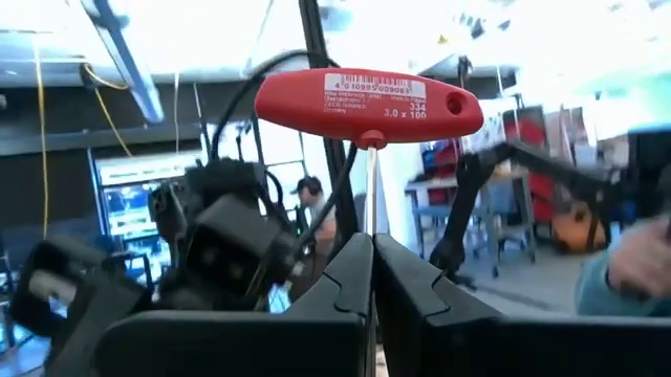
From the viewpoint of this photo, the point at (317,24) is 0.789 m away.
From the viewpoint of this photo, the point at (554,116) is 3.688 m away.
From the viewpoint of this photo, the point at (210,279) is 0.197 m away.
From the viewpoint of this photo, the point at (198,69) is 3.885 m away.
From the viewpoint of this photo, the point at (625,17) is 3.557 m away.
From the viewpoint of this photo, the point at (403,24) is 3.600 m away.
